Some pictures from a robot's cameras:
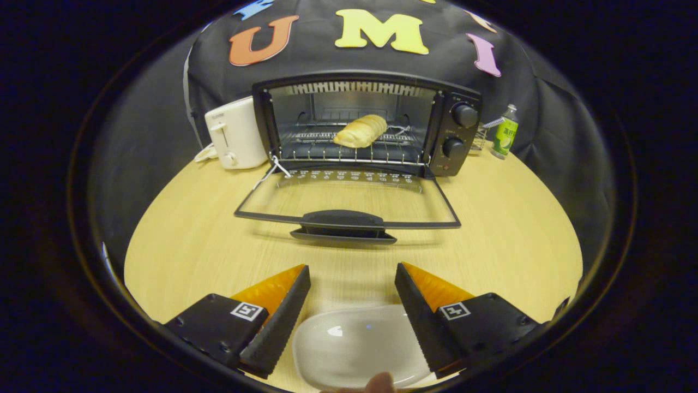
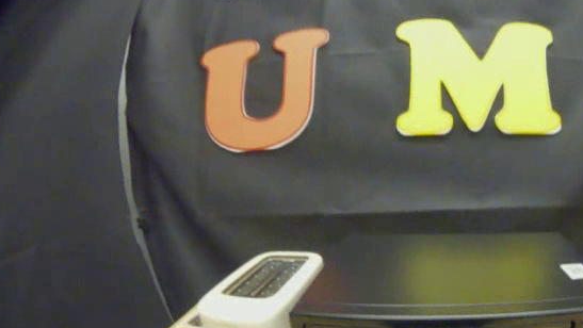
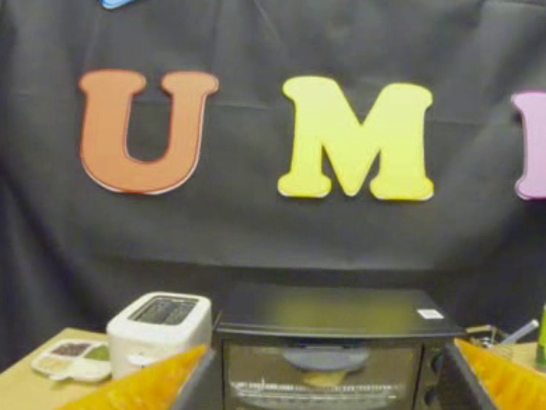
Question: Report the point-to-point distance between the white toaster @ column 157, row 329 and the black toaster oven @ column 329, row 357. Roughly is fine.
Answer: The actual distance between the white toaster @ column 157, row 329 and the black toaster oven @ column 329, row 357 is close to 24 centimeters.

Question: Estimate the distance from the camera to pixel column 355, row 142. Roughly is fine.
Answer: The distance between the camera and pixel column 355, row 142 comes out to 99 centimeters.

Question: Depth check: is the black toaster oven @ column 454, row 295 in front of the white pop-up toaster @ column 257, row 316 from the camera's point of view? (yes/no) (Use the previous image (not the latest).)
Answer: Yes.

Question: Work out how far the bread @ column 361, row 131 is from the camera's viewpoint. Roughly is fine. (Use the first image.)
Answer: The bread @ column 361, row 131 has a depth from the camera of 26 centimeters.

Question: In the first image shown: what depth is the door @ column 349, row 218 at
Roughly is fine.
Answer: The range from the camera to the door @ column 349, row 218 is 18 centimeters.

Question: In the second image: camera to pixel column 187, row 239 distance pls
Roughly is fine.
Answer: The camera sees pixel column 187, row 239 at a depth of 88 centimeters.

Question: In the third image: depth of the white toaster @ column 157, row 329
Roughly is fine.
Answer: The depth of the white toaster @ column 157, row 329 is 60 centimeters.

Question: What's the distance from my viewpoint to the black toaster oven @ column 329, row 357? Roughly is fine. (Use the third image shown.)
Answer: The black toaster oven @ column 329, row 357 appears at a camera distance of 51 centimeters.

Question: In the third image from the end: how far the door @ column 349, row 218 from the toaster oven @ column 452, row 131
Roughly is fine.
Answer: The distance from the door @ column 349, row 218 to the toaster oven @ column 452, row 131 is 20 centimeters.

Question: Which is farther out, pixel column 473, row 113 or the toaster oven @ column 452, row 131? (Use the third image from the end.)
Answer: From the camera's viewpoint, the farther of pixel column 473, row 113 and the toaster oven @ column 452, row 131 is the toaster oven @ column 452, row 131.

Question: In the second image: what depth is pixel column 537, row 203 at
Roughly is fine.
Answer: Relative to the camera, pixel column 537, row 203 sits at a depth of 55 centimeters.

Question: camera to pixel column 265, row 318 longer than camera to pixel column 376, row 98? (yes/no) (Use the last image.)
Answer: No.

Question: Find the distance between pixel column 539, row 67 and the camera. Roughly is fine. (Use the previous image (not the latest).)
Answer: The estimated depth of pixel column 539, row 67 from the camera is 57 centimeters.

